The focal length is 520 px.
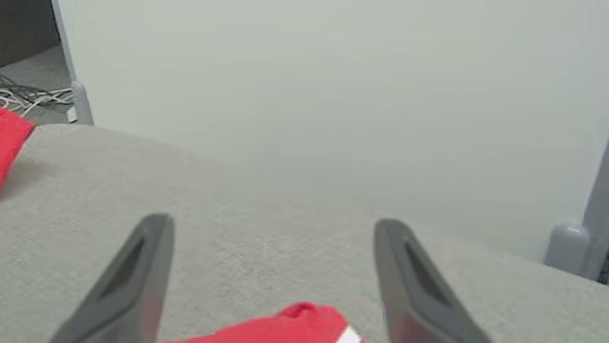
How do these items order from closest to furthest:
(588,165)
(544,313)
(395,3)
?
1. (544,313)
2. (588,165)
3. (395,3)

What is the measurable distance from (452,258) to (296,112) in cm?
45.2

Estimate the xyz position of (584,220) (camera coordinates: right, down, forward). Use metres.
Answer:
(0.310, 0.055, 0.579)

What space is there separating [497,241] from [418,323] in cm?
61.0

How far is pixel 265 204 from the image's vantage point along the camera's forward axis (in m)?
0.407

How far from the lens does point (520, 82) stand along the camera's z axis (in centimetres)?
56.0

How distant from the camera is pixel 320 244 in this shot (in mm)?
355

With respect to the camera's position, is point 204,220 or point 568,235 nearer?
point 204,220

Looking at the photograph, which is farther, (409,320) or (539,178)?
(539,178)

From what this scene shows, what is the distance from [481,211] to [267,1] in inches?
15.54

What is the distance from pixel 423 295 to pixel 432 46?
55.4 cm

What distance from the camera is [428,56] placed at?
0.608 meters

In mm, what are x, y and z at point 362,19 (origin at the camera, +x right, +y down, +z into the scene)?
(68, -185, 640)

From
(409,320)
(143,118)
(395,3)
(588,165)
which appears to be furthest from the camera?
(143,118)

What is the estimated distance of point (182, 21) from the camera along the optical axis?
32.34 inches

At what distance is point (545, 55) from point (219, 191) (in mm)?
361

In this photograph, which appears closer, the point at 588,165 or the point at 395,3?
the point at 588,165

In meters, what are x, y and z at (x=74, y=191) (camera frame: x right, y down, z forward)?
(-0.194, 0.016, 0.421)

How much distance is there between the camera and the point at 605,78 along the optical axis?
1.686ft

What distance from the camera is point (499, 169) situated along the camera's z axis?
2.004ft

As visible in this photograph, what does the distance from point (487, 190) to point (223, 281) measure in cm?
42.0

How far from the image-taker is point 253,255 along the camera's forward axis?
1.112 ft

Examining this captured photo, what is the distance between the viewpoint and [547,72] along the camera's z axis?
54.3cm
